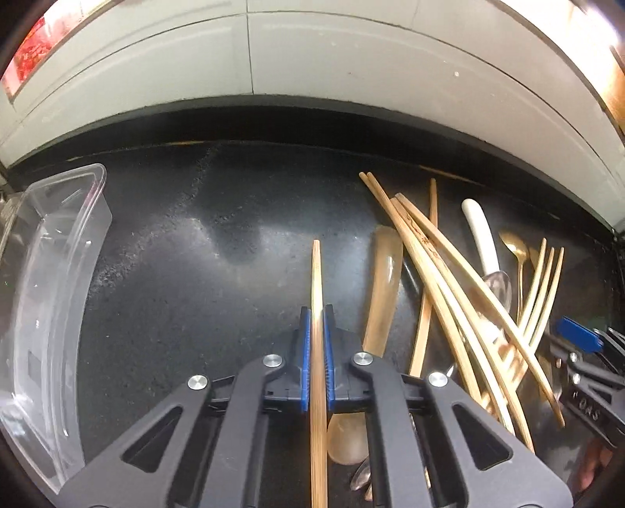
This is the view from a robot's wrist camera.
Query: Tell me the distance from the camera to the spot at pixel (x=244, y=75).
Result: Its depth is about 14.6 cm.
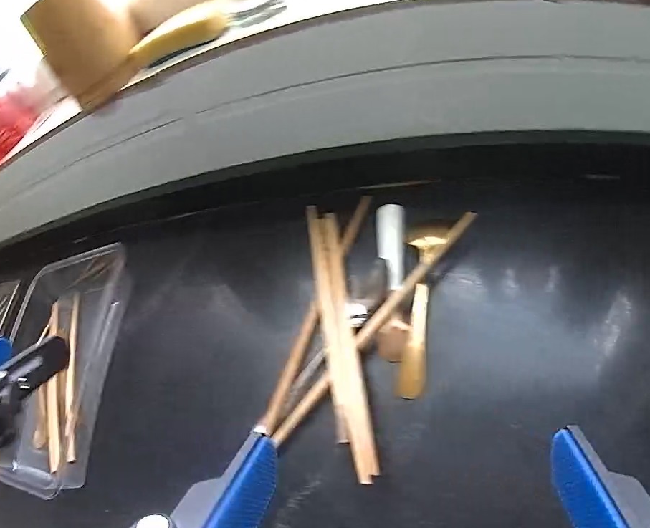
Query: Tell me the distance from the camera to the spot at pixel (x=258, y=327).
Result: Its depth is about 35.3 cm.
